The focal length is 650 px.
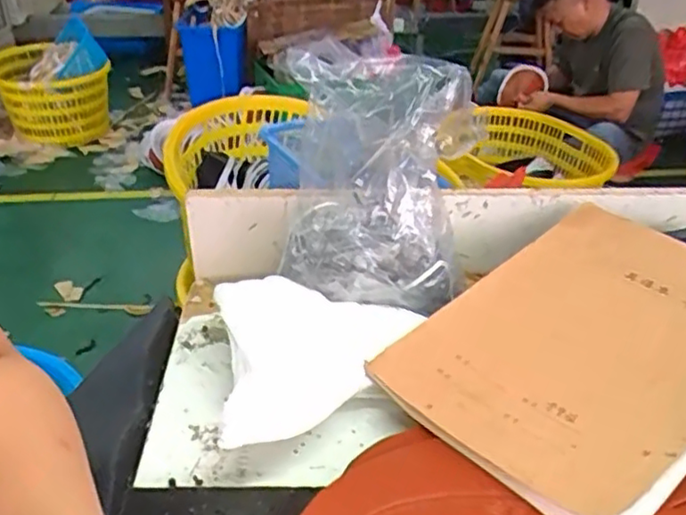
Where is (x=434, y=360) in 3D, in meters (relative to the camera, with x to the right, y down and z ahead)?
(0.062, 0.070, 0.446)

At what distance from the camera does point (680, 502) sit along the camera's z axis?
37.2 centimetres

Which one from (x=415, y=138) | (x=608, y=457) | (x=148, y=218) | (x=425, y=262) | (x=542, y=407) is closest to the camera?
(x=608, y=457)

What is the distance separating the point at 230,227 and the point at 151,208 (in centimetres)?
187.1

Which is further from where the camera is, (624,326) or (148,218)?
(148,218)

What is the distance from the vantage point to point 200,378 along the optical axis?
48.7cm

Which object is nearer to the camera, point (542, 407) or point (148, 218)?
point (542, 407)

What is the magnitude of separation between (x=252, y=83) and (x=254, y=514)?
8.389ft

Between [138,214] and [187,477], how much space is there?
207.1 cm

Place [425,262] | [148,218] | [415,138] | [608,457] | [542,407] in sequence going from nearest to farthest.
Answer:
[608,457], [542,407], [415,138], [425,262], [148,218]

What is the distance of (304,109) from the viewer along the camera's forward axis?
142.0 centimetres

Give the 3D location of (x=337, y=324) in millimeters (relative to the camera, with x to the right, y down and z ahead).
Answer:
(-5, 53, 517)

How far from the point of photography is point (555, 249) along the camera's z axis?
1.739ft

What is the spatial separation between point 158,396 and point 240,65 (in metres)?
2.501

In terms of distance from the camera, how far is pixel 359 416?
1.487ft

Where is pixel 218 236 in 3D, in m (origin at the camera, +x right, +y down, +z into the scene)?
(-0.110, -0.018, 0.576)

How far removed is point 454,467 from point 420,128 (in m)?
0.214

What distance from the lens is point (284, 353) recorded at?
1.728 feet

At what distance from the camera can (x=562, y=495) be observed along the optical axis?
13.68 inches

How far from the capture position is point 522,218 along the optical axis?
1.922ft

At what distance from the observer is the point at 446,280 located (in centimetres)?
51.4

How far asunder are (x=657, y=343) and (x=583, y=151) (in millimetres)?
2003

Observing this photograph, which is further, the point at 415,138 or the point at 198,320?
the point at 198,320
